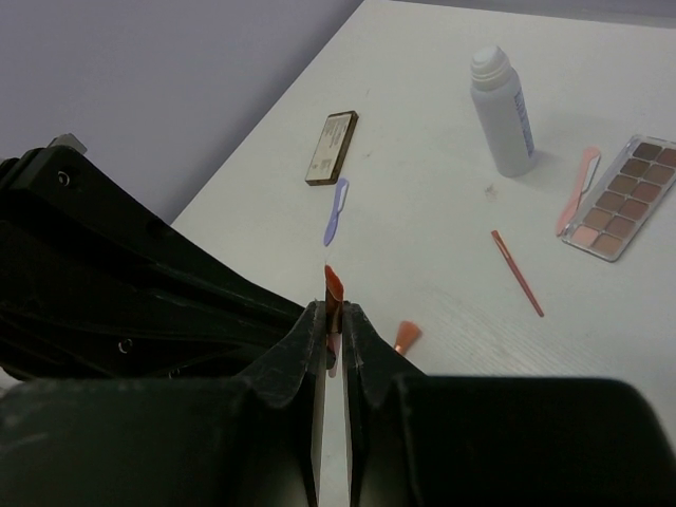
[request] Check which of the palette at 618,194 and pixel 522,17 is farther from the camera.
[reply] pixel 522,17
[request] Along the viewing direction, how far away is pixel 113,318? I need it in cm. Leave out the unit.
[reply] 13.4
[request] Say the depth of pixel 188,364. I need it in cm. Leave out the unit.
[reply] 15.1
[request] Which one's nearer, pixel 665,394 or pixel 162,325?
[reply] pixel 162,325
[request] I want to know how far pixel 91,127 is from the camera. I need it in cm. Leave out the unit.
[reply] 65.1
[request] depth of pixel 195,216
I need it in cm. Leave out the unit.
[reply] 74.6
